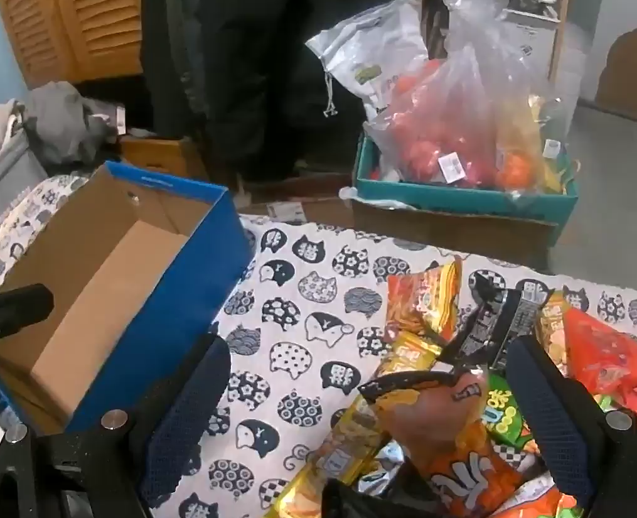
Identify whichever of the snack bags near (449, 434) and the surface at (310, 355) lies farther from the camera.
surface at (310, 355)

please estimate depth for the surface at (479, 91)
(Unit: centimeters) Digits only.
45.7

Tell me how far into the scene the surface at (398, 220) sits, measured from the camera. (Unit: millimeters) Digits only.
600

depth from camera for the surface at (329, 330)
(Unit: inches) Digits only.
15.8

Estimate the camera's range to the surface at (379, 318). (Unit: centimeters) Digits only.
40.4

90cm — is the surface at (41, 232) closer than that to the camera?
yes

